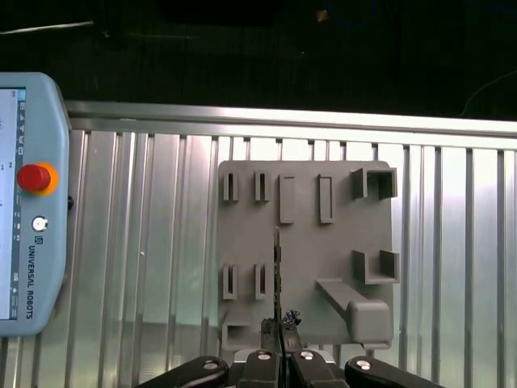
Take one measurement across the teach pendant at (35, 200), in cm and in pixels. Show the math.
Real size ≈ 29.1 cm
Edges: (35, 73), (35, 334)
Apparent size = 334 − 73 = 261 px
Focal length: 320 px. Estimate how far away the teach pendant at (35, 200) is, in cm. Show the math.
Distance from the camera = focal length × real size ÷ apparent size = 320 × 29.1 ÷ 261 = 35.7 cm
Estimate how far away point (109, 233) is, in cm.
38.6
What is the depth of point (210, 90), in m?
1.191
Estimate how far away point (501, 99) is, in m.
1.235
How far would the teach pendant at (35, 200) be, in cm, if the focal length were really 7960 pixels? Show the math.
Distance from the camera = focal length × real size ÷ apparent size = 7960 × 29.1 ÷ 261 = 887.5 cm
